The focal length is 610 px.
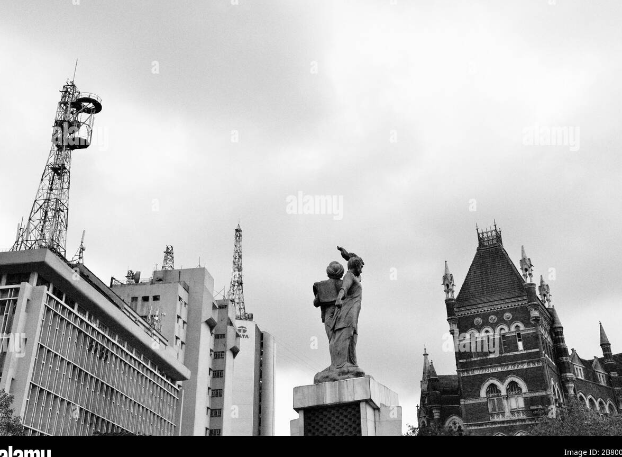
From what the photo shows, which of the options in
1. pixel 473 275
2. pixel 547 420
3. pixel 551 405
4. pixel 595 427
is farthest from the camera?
pixel 473 275

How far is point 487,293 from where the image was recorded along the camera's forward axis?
76279 millimetres

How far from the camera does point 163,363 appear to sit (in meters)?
74.2

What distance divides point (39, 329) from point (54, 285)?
5633 millimetres

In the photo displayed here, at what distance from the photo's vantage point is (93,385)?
57.9m

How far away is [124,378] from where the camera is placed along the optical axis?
211 ft

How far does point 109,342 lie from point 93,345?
11.9 ft

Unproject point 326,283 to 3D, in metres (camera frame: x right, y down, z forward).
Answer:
(0.31, 1.14, 12.72)

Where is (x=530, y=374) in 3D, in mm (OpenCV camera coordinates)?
(24632, 16342, 68800)

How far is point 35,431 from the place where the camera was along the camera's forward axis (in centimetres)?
4774

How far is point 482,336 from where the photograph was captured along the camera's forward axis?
240ft

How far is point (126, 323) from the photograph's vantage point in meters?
64.1

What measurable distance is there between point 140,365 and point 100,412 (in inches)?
448

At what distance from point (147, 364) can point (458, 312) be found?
125ft

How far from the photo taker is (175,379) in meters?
80.0

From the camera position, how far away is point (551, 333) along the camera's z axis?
77649 millimetres

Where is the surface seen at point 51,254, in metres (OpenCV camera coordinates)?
(-21.85, 2.23, 51.88)

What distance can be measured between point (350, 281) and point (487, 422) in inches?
2471

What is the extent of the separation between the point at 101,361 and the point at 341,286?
5309cm
